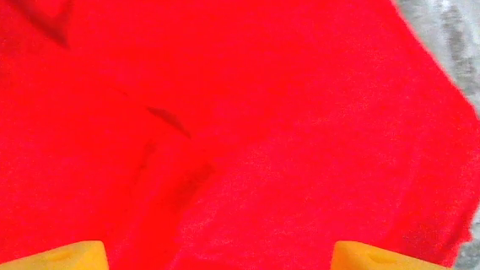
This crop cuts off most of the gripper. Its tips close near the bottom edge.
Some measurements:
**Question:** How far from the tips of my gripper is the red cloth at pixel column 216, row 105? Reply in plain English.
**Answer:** Distance from the fingertips to the red cloth: 129 mm.

